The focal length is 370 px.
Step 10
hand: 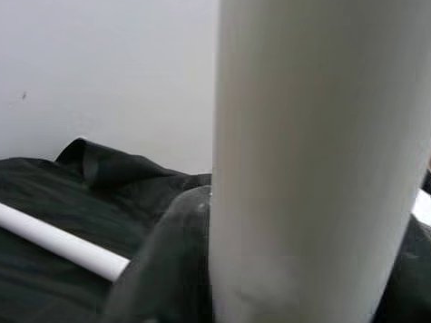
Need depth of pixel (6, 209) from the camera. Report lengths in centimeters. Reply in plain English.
Pixel (6, 209) sits about 50.3cm away.
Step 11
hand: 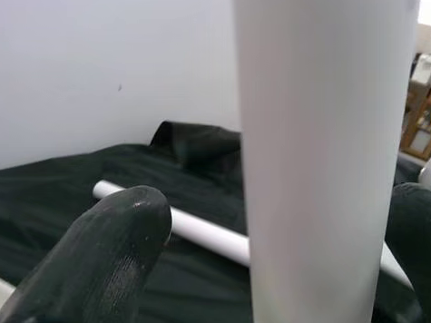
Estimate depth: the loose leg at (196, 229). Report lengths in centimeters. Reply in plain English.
Somewhere near 48.3cm.
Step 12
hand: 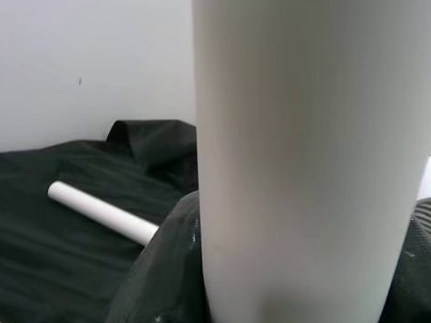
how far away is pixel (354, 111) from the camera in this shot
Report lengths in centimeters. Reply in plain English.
Its depth is about 5.4cm.
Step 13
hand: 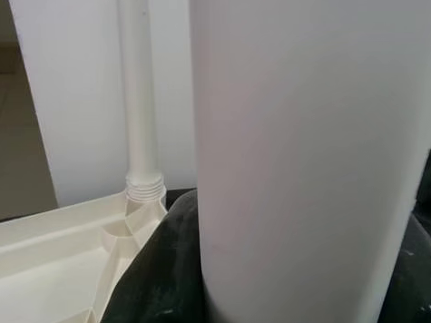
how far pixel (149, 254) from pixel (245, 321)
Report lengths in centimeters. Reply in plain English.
Straight line: 1.9cm.
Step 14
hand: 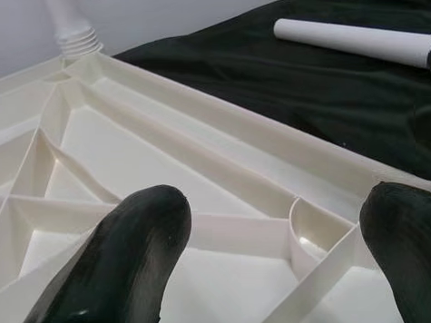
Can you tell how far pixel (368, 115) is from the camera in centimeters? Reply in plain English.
Pixel (368, 115) sits about 34.0cm away.
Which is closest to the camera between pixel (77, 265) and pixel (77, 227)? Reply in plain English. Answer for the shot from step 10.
The nearer one is pixel (77, 265).
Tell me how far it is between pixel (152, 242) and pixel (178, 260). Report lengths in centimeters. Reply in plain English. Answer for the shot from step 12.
My estimate is 0.9cm.
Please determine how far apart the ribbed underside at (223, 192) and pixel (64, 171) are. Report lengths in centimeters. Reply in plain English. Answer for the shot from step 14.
approx 13.6cm
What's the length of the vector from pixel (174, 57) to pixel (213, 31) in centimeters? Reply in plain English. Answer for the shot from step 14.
Best guess: 11.5cm.
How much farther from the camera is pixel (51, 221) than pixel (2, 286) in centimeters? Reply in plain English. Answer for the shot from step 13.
About 8.3cm further away.
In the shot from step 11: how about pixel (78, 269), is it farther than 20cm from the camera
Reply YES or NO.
NO
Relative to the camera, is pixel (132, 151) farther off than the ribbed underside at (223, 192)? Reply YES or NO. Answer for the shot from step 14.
YES
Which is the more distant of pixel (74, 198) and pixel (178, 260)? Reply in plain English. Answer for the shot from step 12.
That's pixel (74, 198).
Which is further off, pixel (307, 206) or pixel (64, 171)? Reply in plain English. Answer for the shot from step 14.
That would be pixel (64, 171).
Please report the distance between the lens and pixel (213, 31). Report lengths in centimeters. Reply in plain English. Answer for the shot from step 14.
Roughly 58.2cm.
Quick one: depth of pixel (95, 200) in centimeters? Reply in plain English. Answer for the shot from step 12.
52.2cm from the camera.
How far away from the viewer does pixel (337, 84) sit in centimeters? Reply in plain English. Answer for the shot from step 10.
Estimated at 4.9cm.
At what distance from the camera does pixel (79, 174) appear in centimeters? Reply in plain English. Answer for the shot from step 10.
Close to 69.9cm.
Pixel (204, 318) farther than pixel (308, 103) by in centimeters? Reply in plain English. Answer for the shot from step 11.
Pixel (204, 318) is farther by 31.1cm.
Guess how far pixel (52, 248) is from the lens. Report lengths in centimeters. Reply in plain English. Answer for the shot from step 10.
Approximately 47.5cm.
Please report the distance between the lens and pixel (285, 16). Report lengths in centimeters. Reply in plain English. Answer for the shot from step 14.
The camera is 58.9cm from pixel (285, 16).
